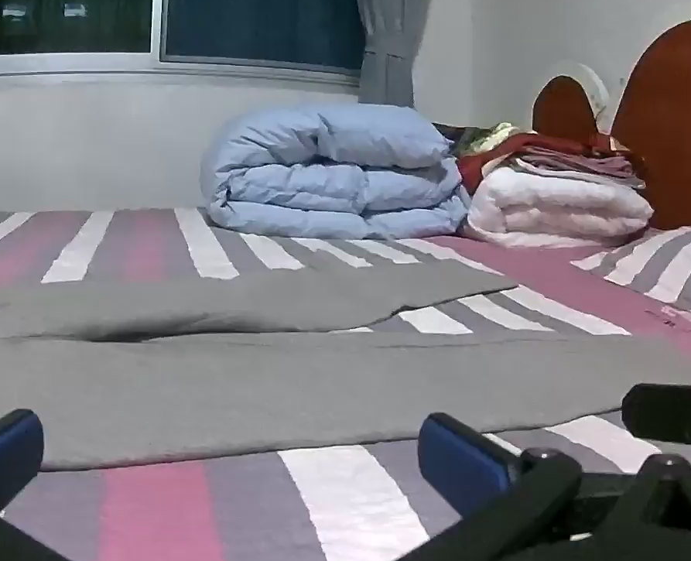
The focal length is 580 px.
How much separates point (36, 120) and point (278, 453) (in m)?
1.802

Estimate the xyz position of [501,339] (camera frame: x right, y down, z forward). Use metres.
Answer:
(0.164, 0.060, 0.584)

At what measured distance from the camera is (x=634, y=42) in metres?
1.429

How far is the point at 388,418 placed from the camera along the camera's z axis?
0.398 metres

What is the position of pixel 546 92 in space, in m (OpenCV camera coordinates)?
(0.692, -0.614, 1.772)

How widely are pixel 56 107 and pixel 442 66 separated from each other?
151.0 cm

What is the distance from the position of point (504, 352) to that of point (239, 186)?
2.271 ft

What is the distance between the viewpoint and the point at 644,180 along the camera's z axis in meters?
1.397

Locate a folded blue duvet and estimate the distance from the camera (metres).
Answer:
(337, 173), 1.153 metres

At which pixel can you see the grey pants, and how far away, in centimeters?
[217, 386], 41.7 centimeters

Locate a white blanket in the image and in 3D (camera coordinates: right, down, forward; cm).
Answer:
[558, 208], at (49.8, -16.3, 126.5)

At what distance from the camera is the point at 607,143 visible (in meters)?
1.449

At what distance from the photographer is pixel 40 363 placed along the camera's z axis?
0.405 meters

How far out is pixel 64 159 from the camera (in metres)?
1.753

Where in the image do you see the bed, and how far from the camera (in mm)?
[163,518], 252 mm

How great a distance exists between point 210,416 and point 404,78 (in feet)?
6.395

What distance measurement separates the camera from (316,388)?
0.437 meters

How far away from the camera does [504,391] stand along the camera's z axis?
46.4 cm

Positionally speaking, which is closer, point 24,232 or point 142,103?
point 24,232

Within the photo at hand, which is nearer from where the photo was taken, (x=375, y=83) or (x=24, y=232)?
(x=24, y=232)
